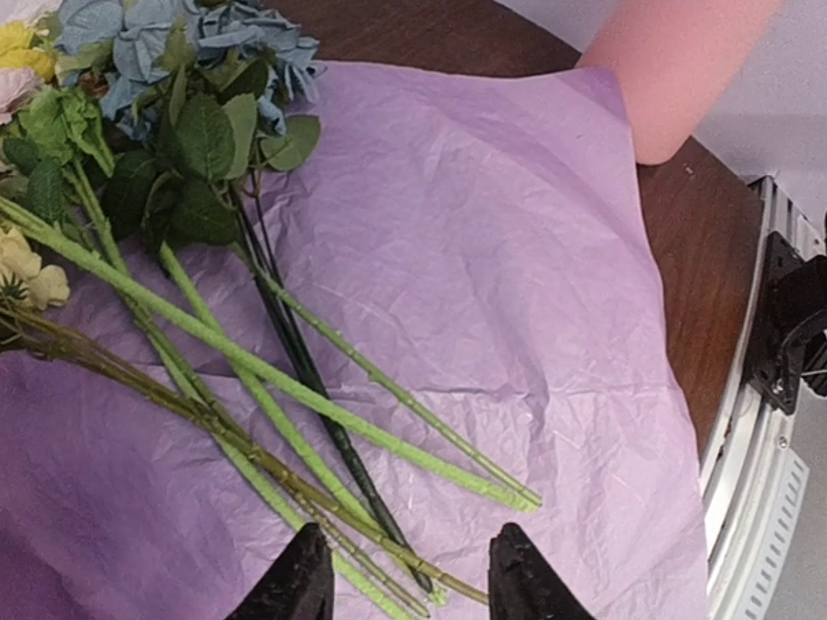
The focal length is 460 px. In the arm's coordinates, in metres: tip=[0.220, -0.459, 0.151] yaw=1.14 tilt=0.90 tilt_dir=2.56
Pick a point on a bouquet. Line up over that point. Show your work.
Bouquet: at (128, 114)
Where the gripper would land: (363, 531)
Gap right in the image ≈ -0.154 m
Gap up in the image ≈ 0.202 m
Image right, in the arm's axes = (cos(yaw), sin(yaw)) = (cos(1.14), sin(1.14)) = (0.418, 0.909)
Image up, in the arm's axes = (-sin(yaw), cos(yaw)) = (-0.909, 0.418)
Move = gap right × image right + gap up × image up = -0.154 × (0.418, 0.909) + 0.202 × (-0.909, 0.418) = (-0.248, -0.056) m
Goal = tip + move = (0.220, -0.459) + (-0.248, -0.056) = (-0.028, -0.515) m
Length of the move = √((-0.248)² + (-0.056)²) = 0.254 m
Lined up to begin with (within 0.02 m)? 0.254 ≥ 0.02, so no
